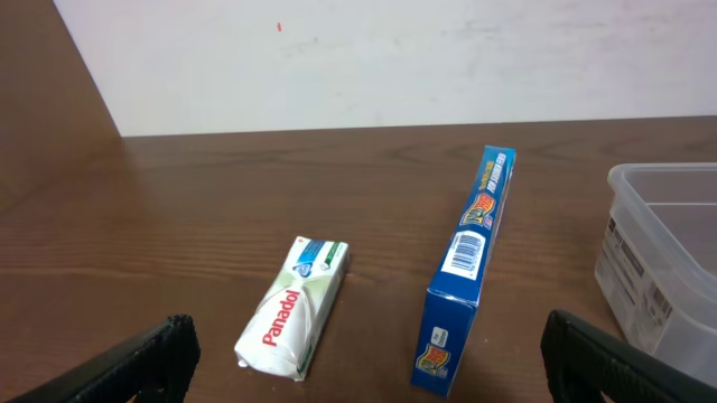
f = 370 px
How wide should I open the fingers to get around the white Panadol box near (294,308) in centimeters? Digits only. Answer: 5.2
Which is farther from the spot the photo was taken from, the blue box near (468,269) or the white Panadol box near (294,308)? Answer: white Panadol box
